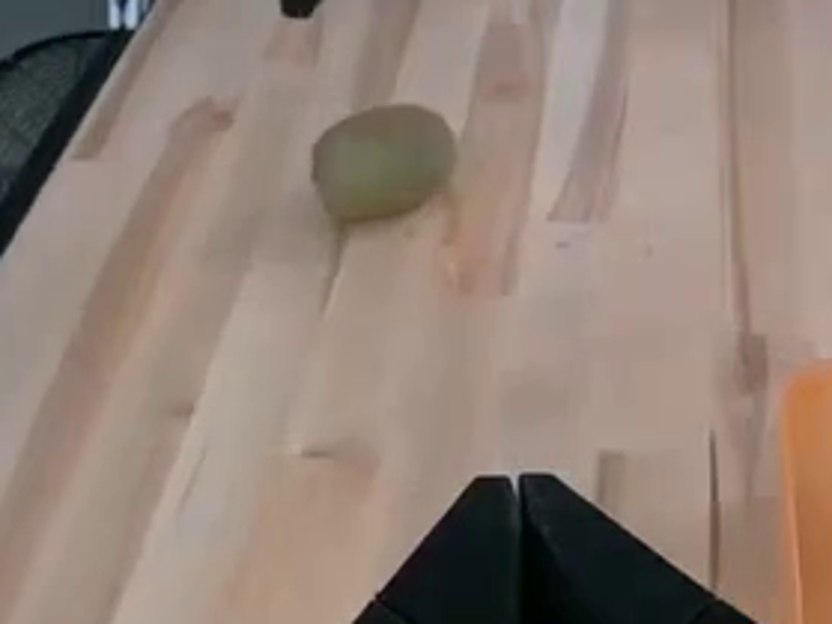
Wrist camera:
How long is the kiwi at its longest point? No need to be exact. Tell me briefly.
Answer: Around 7cm, longest side.
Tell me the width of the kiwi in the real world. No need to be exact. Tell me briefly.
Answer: Around 5cm across.
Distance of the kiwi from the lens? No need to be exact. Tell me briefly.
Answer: Roughly 47cm.
